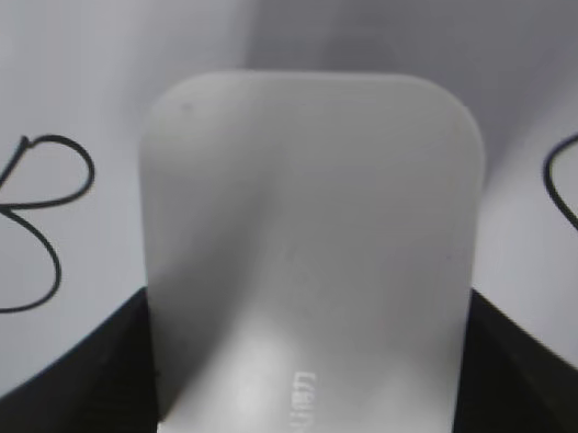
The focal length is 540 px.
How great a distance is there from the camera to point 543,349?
8.8 centimetres

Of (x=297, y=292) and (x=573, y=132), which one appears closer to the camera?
(x=297, y=292)

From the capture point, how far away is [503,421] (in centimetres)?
8.3

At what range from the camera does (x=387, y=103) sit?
3.55 inches

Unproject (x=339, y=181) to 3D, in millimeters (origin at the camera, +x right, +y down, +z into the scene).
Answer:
(9, -6, 93)

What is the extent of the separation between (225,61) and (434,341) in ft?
0.33

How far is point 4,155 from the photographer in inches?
6.87

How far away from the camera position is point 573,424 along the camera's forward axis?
0.222 feet

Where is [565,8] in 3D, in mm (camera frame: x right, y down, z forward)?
(74, -56, 141)

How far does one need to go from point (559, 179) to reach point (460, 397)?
8.6 centimetres

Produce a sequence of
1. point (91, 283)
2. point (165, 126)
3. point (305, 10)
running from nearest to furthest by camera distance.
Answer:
point (165, 126), point (305, 10), point (91, 283)

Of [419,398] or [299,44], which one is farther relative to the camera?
[299,44]

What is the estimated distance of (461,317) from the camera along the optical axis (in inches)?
3.94

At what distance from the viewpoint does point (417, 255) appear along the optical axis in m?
0.10

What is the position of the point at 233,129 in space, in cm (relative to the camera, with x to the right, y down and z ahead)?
(-1.0, -1.5, 9.2)

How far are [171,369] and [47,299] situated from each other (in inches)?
4.31

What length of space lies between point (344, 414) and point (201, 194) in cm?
5.0

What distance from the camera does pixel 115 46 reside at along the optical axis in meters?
0.16

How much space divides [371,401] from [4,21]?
145 millimetres

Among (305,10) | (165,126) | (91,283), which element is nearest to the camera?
(165,126)

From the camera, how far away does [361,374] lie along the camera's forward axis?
3.98 inches

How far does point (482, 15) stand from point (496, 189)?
0.05m

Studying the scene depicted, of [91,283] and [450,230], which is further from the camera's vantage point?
[91,283]
